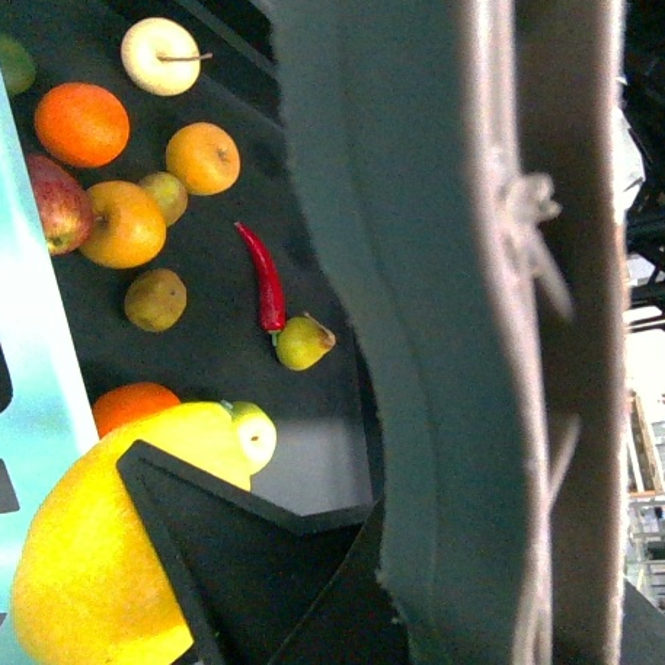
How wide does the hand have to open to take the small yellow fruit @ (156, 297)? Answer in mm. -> 60 mm.
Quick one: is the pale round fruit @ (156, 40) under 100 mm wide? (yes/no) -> Yes.
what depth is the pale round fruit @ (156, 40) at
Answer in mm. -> 608 mm.
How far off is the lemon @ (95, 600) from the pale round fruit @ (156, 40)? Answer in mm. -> 626 mm.
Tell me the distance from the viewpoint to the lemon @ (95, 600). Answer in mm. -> 132 mm.
